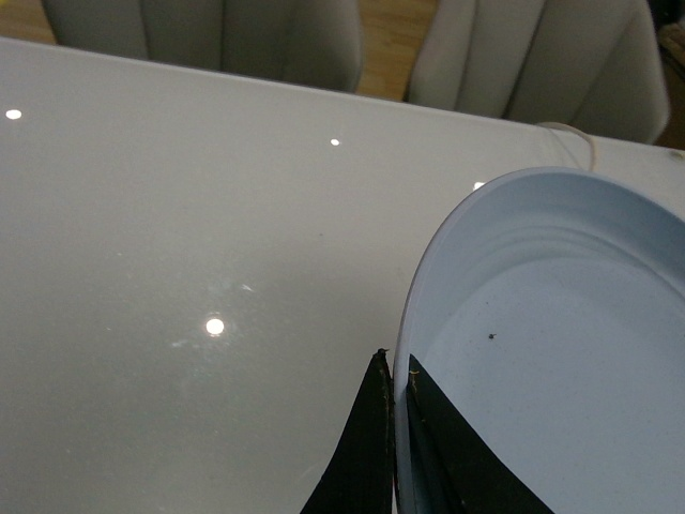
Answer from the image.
Q: depth of the plate @ x=556, y=354
No need to be exact.
A: 14 centimetres
Q: Taking depth into account, what's the distance between the plate @ x=556, y=354 and the point at x=254, y=192? No need to be exact.
A: 39 centimetres
Q: Camera-to-point at x=417, y=421 range? No need to be exact.
A: 8 centimetres
Q: Please tell me the depth of the point at x=382, y=487 as seen from the camera. No need to be exact.
A: 6 centimetres
Q: What's the depth to the point at x=478, y=233? No need to be exact.
A: 14 centimetres
Q: For this image, is the camera closer to the point at x=497, y=18 or not, when compared with the point at x=254, y=192?
A: Nope
Q: Which is closer: the point at x=524, y=71, the point at x=182, y=488?
A: The point at x=182, y=488
